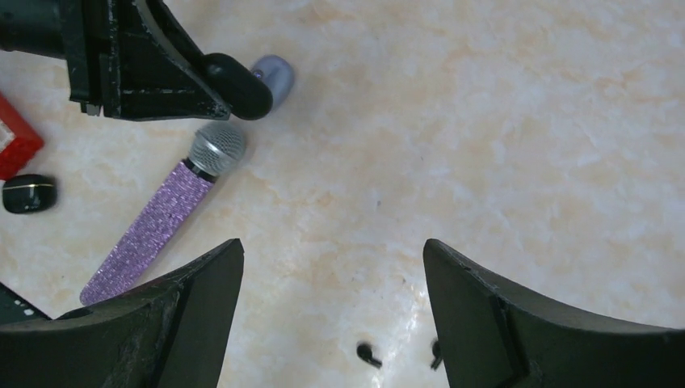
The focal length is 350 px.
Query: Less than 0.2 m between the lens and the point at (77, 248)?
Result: No.
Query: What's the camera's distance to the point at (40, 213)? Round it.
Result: 0.41 m.
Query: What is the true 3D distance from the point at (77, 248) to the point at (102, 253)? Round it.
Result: 0.03 m.
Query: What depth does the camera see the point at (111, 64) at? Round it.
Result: 0.22 m.
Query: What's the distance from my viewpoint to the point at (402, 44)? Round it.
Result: 0.38 m.
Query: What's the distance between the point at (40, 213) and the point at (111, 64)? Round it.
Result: 0.30 m.
